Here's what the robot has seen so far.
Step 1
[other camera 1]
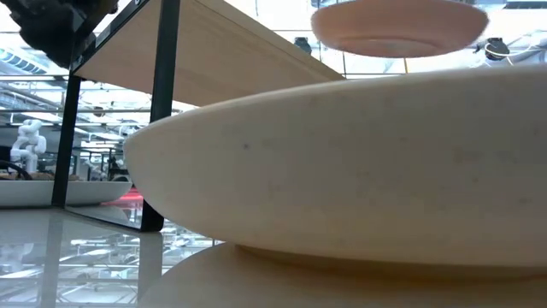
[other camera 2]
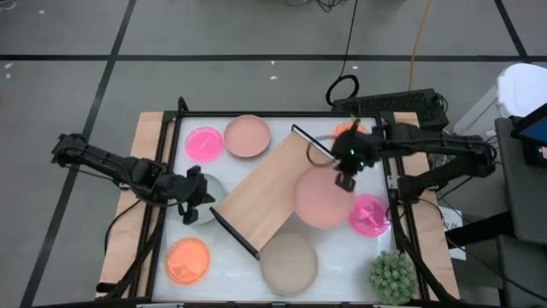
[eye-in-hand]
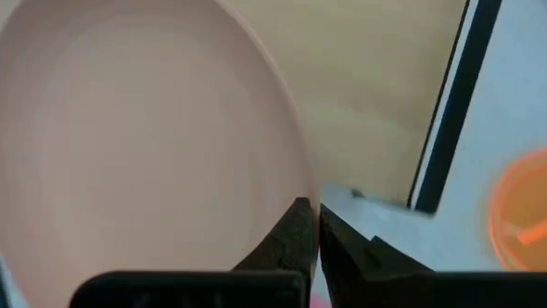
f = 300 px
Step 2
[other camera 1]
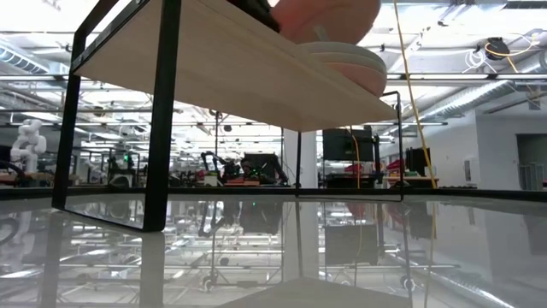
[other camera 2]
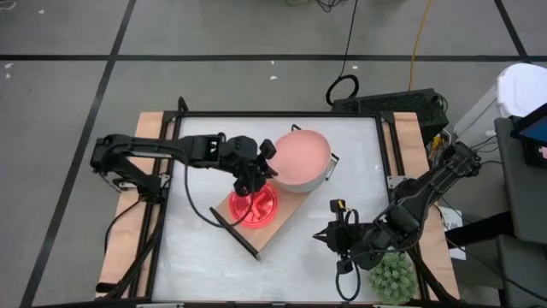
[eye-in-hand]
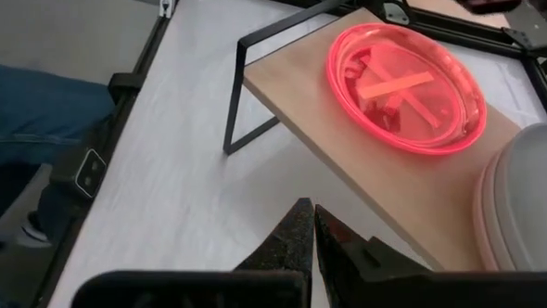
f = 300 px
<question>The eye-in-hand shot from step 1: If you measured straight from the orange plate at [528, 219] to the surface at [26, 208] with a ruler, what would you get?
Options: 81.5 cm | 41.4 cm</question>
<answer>41.4 cm</answer>
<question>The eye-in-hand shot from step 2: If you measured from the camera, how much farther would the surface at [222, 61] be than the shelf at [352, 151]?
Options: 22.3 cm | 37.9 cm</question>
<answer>22.3 cm</answer>
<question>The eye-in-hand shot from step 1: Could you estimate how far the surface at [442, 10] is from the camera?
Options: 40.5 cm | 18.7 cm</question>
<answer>18.7 cm</answer>
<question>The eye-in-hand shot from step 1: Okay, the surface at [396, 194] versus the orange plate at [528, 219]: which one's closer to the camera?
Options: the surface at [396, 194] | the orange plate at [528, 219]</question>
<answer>the surface at [396, 194]</answer>
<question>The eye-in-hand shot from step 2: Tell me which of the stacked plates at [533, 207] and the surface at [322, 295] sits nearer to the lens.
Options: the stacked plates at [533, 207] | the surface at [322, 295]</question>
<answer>the stacked plates at [533, 207]</answer>
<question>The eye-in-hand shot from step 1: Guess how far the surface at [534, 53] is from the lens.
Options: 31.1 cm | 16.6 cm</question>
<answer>31.1 cm</answer>
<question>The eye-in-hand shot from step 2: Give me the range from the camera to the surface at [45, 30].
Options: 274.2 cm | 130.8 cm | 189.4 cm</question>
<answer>130.8 cm</answer>
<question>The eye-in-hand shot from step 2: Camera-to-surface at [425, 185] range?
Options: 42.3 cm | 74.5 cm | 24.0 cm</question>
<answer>24.0 cm</answer>
